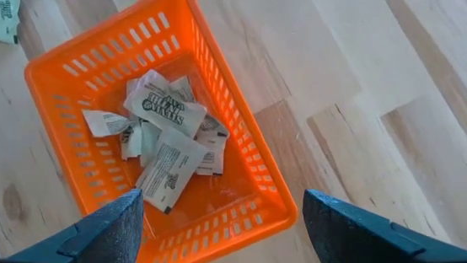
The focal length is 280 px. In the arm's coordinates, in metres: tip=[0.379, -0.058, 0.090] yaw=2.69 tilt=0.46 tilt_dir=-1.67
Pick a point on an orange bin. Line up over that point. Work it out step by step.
Orange bin: pixel (235, 207)
Spot straight below the gripper: (238, 187)
Offset right in the image ≈ -0.002 m
Offset up in the image ≈ -0.014 m
Image right, in the arm's axes = (cos(yaw), sin(yaw)) = (cos(2.69), sin(2.69)) = (-0.900, 0.436)
Image up, in the arm's axes = (-sin(yaw), cos(yaw)) = (-0.436, -0.900)
Move = offset right × image right + offset up × image up = -0.002 × (-0.900, 0.436) + (-0.014) × (-0.436, -0.900) = (0.008, 0.012) m
New position = tip + move = (0.379, -0.058) + (0.008, 0.012) = (0.387, -0.046) m
Length of the move = √(0.008² + 0.012²) = 0.014 m
Lined up already (within 0.02 m)? 0.014 < 0.02, so yes
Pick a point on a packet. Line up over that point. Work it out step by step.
Packet: pixel (164, 178)
Spot straight below the gripper: (238, 187)
Offset right in the image ≈ -0.052 m
Offset up in the image ≈ 0.007 m
Image right, in the arm's axes = (cos(yaw), sin(yaw)) = (cos(2.69), sin(2.69)) = (-0.900, 0.436)
Image up, in the arm's axes = (-sin(yaw), cos(yaw)) = (-0.436, -0.900)
Move = offset right × image right + offset up × image up = -0.052 × (-0.900, 0.436) + 0.007 × (-0.436, -0.900) = (0.044, -0.029) m
New position = tip + move = (0.379, -0.058) + (0.044, -0.029) = (0.423, -0.087) m
Length of the move = √(0.044² + (-0.029)²) = 0.053 m
Lined up already (within 0.02 m)? 0.053 ≥ 0.02, so no
